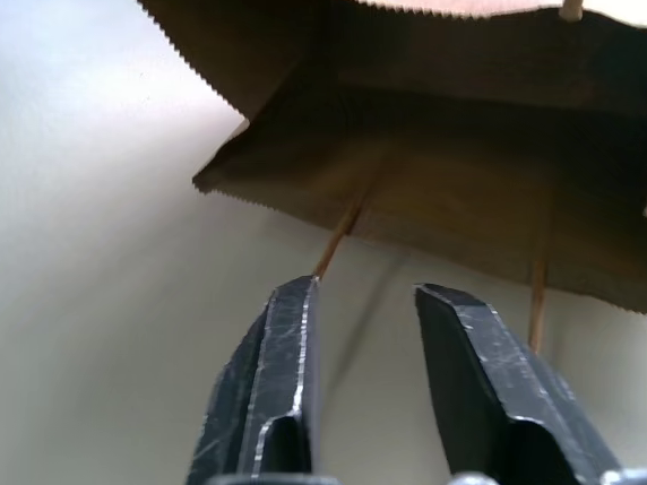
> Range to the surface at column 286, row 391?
Its depth is about 2.4 in.
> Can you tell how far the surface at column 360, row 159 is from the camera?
Looks like 8.0 in.
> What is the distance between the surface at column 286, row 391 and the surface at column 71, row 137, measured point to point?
Roughly 11.6 in.
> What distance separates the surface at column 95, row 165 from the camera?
10.6 in or so.
